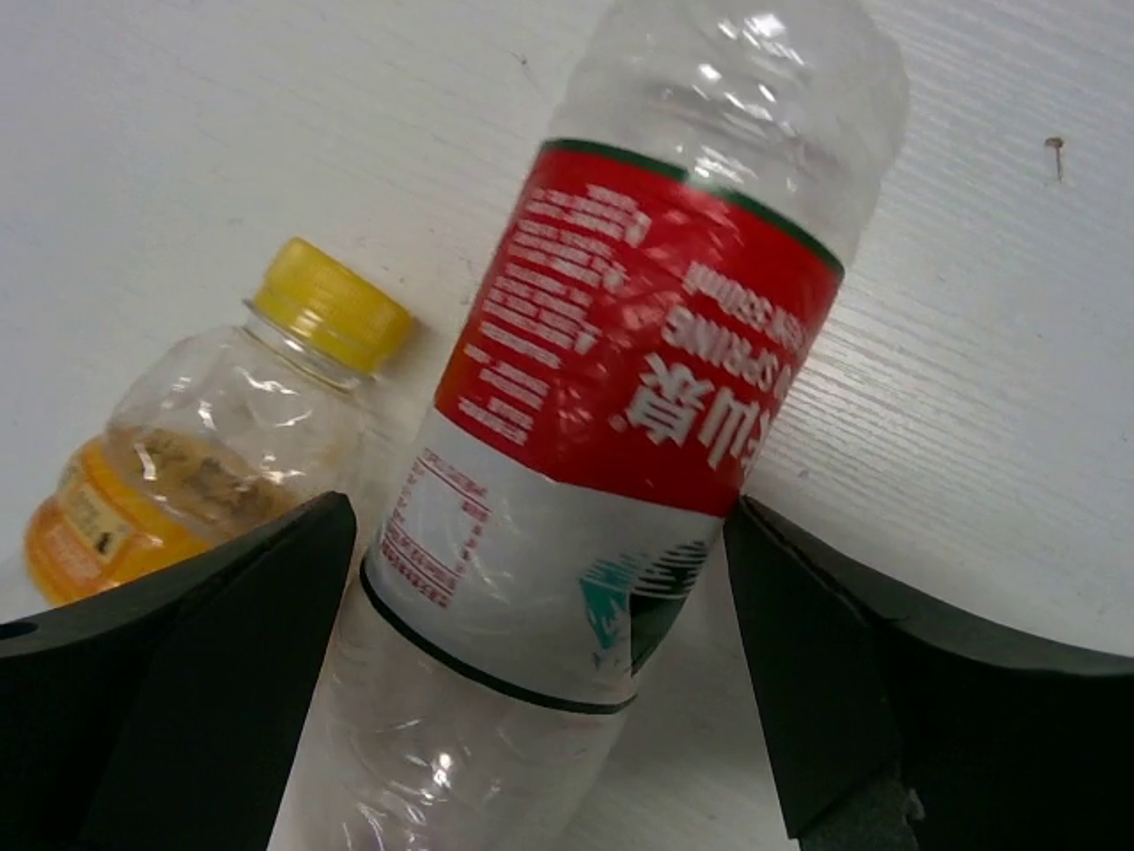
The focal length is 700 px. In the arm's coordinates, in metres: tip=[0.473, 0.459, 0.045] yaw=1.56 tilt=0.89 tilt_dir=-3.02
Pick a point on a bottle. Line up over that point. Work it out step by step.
Bottle: pixel (699, 195)
Going straight down, the gripper lands at: (538, 513)
Gap right in the image ≈ 0.032 m
Gap up in the image ≈ 0.054 m
Image right, in the arm's axes = (cos(yaw), sin(yaw)) = (cos(1.56), sin(1.56)) = (0.011, 1.000)
Image up, in the arm's axes = (-sin(yaw), cos(yaw)) = (-1.000, 0.011)
Move = gap right · image right + gap up · image up = 0.032 · (0.011, 1.000) + 0.054 · (-1.000, 0.011) = (-0.054, 0.033) m
Target = tip + move = (0.473, 0.459) + (-0.054, 0.033) = (0.419, 0.492) m
Length of the move = √((-0.054)² + 0.033²) = 0.063 m
Lined up already (within 0.02 m)? 0.063 ≥ 0.02, so no
